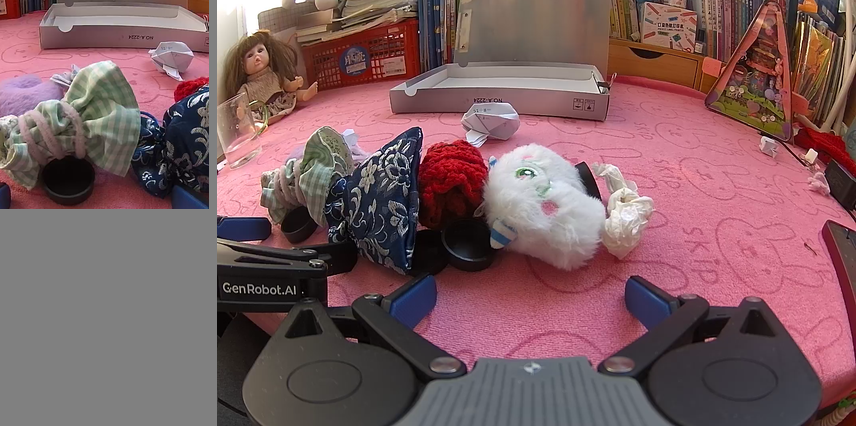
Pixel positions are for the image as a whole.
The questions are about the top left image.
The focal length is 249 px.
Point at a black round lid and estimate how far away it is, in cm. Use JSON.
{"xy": [68, 183], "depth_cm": 15.4}
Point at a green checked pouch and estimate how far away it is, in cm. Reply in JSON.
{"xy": [71, 132], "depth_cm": 14.9}
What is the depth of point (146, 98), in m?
0.247
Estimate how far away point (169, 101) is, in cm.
24.4
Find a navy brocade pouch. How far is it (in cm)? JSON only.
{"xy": [208, 135], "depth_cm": 13.9}
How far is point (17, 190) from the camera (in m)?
0.159
